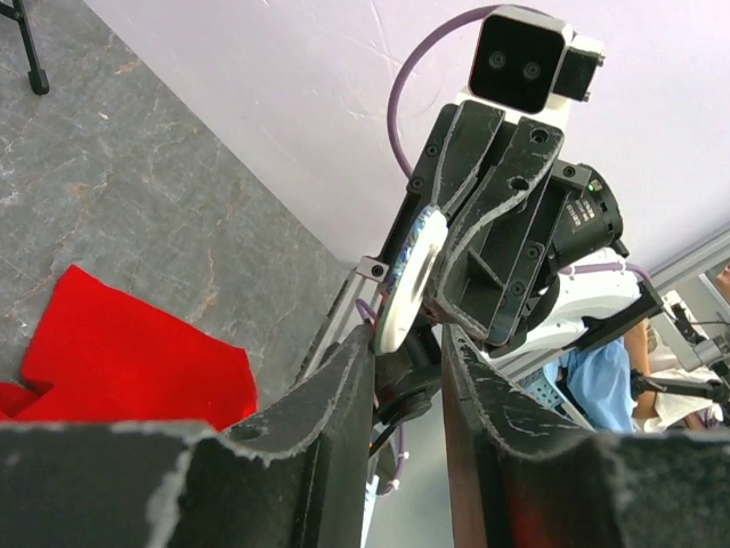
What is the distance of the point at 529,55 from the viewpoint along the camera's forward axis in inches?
9.13

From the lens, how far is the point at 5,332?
1.142 feet

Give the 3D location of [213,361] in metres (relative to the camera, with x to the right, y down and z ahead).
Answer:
(-0.131, 0.077, 0.448)

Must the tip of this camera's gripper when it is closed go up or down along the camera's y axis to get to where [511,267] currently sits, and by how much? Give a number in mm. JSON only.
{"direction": "up", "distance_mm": 22}

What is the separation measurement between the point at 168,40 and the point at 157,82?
0.07 metres

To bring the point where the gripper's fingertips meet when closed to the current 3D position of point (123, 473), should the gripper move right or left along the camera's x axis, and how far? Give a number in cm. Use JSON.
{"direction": "left", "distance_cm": 2.9}

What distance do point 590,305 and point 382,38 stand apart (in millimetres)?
420

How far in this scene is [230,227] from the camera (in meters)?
0.59

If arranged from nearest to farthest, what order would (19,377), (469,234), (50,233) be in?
(469,234)
(19,377)
(50,233)

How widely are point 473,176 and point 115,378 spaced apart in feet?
1.01

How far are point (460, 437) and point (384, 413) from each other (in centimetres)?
35.9

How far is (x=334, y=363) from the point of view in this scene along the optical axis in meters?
0.11

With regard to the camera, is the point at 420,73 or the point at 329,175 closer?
the point at 420,73

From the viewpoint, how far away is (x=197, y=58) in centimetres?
68.4

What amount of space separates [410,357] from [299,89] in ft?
1.39

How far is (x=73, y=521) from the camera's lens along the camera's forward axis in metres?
0.03

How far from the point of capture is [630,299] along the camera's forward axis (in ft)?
1.56

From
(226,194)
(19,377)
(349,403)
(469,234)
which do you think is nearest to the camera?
(349,403)

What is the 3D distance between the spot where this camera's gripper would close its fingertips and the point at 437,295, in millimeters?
18

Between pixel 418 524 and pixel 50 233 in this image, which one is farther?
pixel 418 524

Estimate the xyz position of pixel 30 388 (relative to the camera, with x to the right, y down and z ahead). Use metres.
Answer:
(-0.213, 0.073, 0.336)

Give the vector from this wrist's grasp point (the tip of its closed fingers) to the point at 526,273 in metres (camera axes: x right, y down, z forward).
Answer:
(0.059, -0.019, 0.066)

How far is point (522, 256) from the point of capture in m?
0.22

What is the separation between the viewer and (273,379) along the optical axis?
1.632 feet

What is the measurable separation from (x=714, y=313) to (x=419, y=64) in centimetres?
64.9

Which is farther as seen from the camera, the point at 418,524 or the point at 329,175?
the point at 329,175

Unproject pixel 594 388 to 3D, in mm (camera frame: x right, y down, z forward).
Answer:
(455, 227, 932)
